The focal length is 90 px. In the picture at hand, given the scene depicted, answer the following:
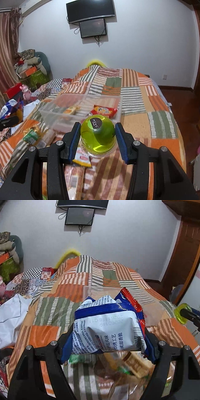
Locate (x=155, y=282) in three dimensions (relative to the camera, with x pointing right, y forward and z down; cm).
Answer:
(141.3, 211.1, -45.4)

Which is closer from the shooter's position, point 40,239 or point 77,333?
point 77,333

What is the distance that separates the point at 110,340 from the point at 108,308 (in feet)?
0.097

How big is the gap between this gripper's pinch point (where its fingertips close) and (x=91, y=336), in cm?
4.9

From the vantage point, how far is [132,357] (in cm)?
16.4

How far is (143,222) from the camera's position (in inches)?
43.54

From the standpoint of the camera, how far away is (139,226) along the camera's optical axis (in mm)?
1168

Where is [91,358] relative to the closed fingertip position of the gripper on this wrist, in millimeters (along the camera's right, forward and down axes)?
(-31, 43, 90)

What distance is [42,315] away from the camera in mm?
276

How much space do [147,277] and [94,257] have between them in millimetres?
1334

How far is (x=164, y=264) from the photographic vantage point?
5.944 ft

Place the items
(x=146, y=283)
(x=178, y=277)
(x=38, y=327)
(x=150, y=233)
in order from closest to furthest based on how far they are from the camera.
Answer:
(x=38, y=327) → (x=146, y=283) → (x=150, y=233) → (x=178, y=277)

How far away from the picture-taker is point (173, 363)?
15.7 centimetres

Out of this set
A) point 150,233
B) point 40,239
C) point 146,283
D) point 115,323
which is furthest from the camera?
point 150,233

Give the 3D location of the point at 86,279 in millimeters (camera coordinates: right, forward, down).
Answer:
(-78, 534, -119)

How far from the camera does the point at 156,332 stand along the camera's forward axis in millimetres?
274

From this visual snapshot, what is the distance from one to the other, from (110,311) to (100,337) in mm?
26

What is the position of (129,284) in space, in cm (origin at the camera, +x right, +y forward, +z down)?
(19.6, 60.5, -10.3)

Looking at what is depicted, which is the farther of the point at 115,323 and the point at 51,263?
the point at 51,263

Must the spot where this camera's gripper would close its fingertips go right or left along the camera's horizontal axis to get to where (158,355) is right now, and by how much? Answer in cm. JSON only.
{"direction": "right", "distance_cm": 3.5}

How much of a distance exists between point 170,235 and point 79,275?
7.317ft

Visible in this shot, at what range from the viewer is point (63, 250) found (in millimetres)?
1253

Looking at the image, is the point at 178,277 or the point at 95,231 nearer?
the point at 95,231

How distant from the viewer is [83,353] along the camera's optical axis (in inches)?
3.52

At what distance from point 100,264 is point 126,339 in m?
0.706

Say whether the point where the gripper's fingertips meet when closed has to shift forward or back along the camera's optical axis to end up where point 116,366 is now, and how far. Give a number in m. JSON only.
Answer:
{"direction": "forward", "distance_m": 0.020}

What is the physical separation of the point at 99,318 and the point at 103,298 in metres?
0.024
